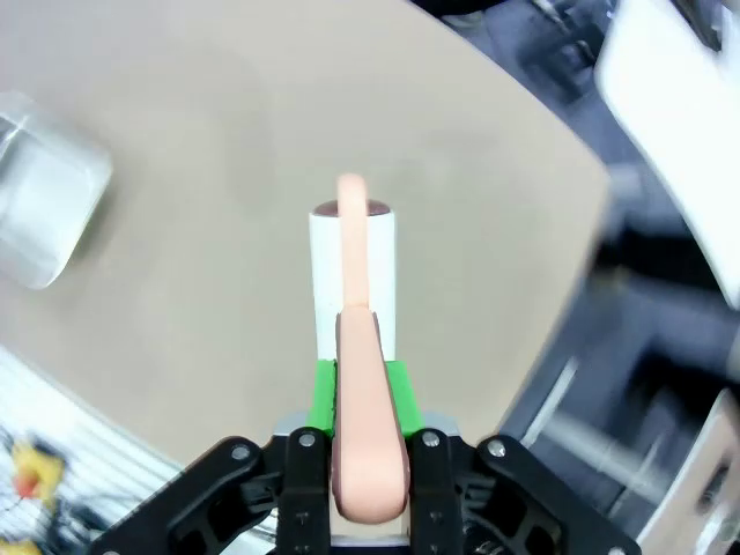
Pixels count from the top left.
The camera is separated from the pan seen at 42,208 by 0.33 m.
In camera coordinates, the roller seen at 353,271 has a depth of 0.17 m.
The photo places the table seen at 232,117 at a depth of 0.38 m.
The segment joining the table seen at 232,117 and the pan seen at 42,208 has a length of 0.22 m.
